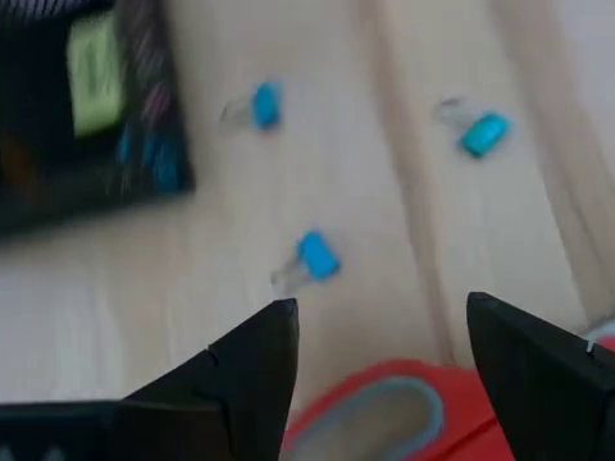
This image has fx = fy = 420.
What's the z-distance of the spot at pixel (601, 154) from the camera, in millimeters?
139
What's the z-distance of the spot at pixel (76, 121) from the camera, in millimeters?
183
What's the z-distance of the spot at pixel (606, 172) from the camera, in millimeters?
137
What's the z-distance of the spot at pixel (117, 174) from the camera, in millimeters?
156
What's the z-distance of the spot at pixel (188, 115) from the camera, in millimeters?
182
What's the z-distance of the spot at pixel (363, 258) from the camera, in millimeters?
152
